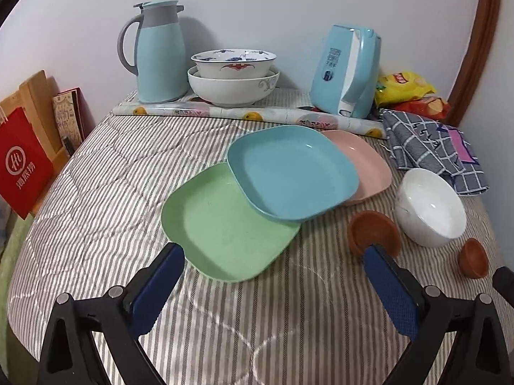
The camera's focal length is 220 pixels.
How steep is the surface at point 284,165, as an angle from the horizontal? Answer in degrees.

About 7°.

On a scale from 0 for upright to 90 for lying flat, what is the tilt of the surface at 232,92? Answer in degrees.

About 13°.

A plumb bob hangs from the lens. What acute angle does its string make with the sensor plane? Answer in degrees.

About 51°.

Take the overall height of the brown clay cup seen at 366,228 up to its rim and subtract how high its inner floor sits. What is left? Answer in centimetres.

About 2.1 centimetres.

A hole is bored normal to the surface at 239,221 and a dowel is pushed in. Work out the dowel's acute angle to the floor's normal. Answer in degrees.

About 6°.

